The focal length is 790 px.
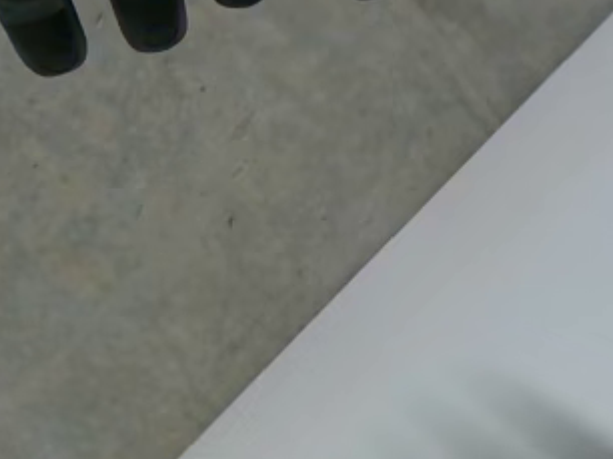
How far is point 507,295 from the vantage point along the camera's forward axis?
41.6 cm

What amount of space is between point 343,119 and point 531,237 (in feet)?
0.704

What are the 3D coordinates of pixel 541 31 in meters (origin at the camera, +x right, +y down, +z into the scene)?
(0.194, -0.163, 0.641)

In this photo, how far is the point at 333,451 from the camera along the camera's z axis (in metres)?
0.435

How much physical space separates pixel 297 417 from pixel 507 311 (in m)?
0.170

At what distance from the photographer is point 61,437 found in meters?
0.592

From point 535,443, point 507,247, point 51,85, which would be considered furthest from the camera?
point 51,85

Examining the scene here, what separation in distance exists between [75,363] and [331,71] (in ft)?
0.942

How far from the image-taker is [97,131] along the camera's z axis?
0.573m

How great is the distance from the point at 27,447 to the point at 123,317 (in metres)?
0.118

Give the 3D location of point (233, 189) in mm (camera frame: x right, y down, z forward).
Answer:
(-53, -29, 598)

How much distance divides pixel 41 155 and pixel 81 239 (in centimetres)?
6.3

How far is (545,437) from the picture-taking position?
0.306m

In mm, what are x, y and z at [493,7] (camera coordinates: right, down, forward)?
(150, -177, 628)

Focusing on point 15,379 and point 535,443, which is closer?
point 535,443

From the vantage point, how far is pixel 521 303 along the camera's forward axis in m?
0.398

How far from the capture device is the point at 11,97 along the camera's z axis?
22.00 inches

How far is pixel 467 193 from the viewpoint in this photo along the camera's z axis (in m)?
0.578

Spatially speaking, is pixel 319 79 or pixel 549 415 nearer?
pixel 549 415

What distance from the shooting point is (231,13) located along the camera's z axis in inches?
22.99

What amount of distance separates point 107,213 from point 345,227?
0.580ft

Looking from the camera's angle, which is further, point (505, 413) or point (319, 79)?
point (319, 79)

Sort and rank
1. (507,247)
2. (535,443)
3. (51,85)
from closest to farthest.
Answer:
(535,443) → (507,247) → (51,85)
